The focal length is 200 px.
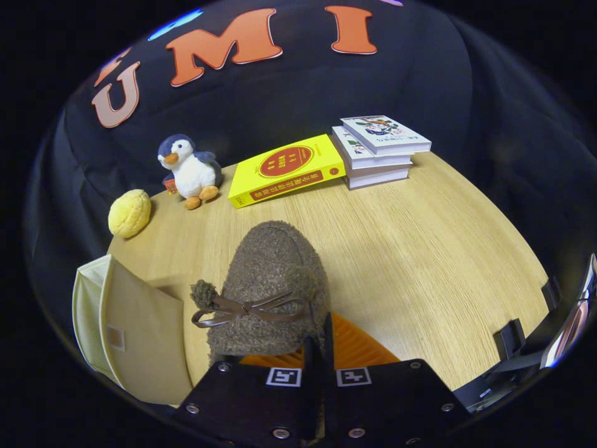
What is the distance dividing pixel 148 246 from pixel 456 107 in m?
1.187

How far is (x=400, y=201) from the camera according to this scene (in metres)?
0.374

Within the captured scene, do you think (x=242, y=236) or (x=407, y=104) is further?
(x=407, y=104)

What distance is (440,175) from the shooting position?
403 mm

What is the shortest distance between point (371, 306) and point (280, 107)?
2.133 ft

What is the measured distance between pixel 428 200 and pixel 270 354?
41.5 cm

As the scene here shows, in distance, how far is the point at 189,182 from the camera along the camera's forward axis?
1.562ft

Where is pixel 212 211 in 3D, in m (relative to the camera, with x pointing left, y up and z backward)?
(0.217, 0.036, -0.482)

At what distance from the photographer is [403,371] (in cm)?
5.4

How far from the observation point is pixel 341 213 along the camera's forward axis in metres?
0.390

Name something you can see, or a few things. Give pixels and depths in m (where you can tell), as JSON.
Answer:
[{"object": "brown fuzzy shoe", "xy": [271, 279], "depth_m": 0.134}, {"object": "cream storage box", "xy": [128, 329]}, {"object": "yellow book", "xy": [286, 168], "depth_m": 0.440}, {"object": "yellow bun-shaped toy", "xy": [129, 213]}, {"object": "wooden table", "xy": [415, 249], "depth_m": 0.291}, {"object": "plush penguin", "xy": [190, 171], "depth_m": 0.470}]

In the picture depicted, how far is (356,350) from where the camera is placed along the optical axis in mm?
86

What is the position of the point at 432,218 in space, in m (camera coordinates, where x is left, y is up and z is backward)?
(-0.250, 0.015, -0.324)

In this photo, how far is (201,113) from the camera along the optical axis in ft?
1.722

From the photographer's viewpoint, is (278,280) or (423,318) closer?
(278,280)

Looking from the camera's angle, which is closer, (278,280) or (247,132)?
(278,280)

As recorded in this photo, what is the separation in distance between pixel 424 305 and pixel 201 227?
1.582ft

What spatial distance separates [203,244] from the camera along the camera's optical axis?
1.356 feet
